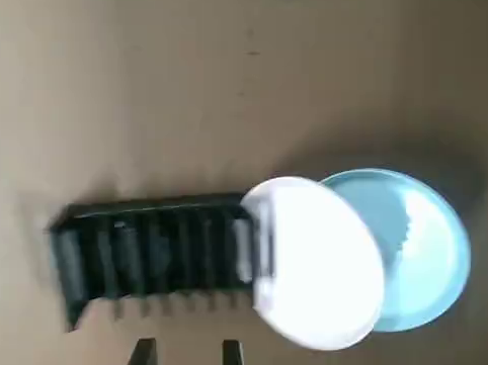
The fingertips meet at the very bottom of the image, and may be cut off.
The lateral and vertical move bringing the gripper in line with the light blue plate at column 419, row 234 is 0.244m to the right and 0.006m up.
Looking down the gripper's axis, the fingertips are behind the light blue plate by 0.294m.
